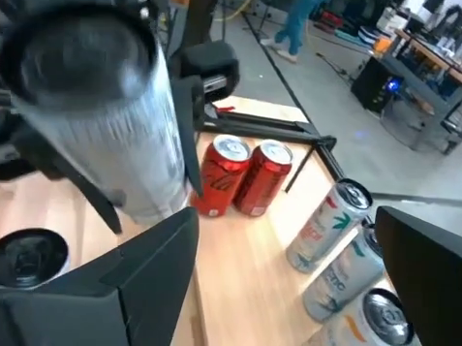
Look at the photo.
sideways offset the silver can at (370,323) vs gripper
(a) right by 8 cm
(b) left by 8 cm
a

Fingers closer to the white canned beverage at (342,210) or the red cola can at (271,156)?
(a) the white canned beverage
(b) the red cola can
a

What is the depth gap between the gripper fingertips and the silver can at (370,323), along the approach direction only?
(a) 21 cm
(b) 11 cm
b

